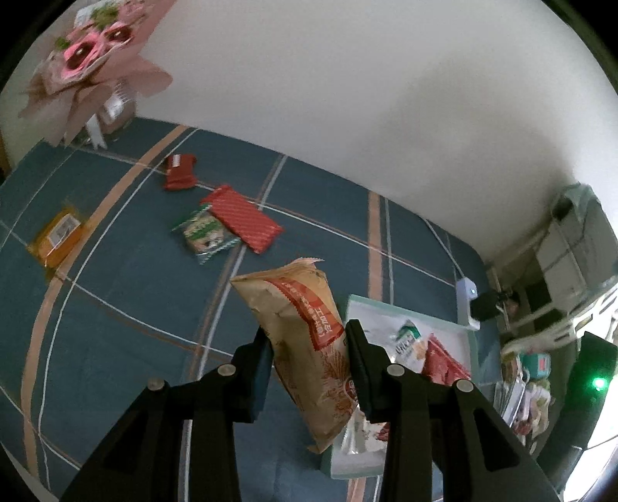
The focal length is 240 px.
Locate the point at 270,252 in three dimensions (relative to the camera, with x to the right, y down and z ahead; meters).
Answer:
(-0.051, -0.016, 0.320)

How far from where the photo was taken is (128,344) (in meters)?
0.19

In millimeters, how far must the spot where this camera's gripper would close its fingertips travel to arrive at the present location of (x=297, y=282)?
40

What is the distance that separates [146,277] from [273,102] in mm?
358

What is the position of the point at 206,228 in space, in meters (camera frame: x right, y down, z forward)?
(-0.129, -0.045, 0.277)

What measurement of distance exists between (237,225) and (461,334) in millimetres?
441

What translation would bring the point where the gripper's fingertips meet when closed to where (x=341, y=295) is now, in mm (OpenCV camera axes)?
(47, 8, 198)

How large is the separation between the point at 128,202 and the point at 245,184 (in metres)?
0.20

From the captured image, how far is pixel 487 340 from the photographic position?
415 mm

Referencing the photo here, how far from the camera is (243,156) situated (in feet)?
1.30

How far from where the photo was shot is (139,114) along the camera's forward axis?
35.2cm

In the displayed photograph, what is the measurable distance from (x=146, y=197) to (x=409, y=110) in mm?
459

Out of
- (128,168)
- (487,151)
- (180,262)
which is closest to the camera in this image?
(180,262)

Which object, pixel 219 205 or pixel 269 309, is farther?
pixel 219 205

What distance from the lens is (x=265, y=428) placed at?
0.679 ft

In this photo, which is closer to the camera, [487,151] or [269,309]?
[269,309]

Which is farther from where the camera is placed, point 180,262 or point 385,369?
point 180,262

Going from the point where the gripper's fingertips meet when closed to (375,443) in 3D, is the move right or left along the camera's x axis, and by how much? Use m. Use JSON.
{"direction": "right", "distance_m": 0.081}

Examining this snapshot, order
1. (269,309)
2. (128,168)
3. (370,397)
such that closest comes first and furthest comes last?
(370,397) < (269,309) < (128,168)

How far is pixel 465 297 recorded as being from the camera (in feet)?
1.35

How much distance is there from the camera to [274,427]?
0.21 m

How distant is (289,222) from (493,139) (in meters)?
0.45

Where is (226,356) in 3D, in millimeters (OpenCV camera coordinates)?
(-88, 100, 233)

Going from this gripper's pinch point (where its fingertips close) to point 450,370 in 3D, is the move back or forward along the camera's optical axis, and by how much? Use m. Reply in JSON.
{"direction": "forward", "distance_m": 0.025}

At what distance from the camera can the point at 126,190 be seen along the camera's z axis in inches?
10.75

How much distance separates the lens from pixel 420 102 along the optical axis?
1.019 feet

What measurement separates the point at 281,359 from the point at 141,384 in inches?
7.94
